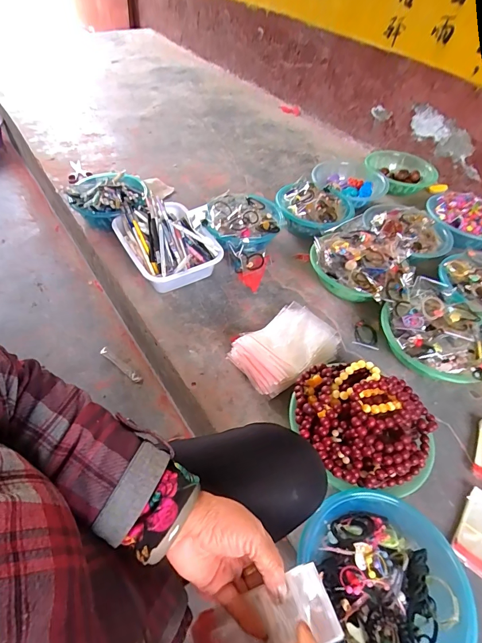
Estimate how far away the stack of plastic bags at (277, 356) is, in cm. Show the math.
Edge pixels: (245, 375), (326, 322)
Physical span ~ 20.7 cm
Span in the image = sqrt((326 - 245)**2 + (375 - 322)**2) = 97 px
Focal length ~ 360 px
Distance = focal length * physical span / span in the image = 360 * 20.7 / 97 = 76.8 cm
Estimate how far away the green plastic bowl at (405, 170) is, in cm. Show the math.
Edge pixels: (364, 163), (438, 176)
Physical span ~ 26.1 cm
Span in the image = sqrt((438 - 364)**2 + (176 - 163)**2) = 75 px
Distance = focal length * physical span / span in the image = 360 * 26.1 / 75 = 125.3 cm
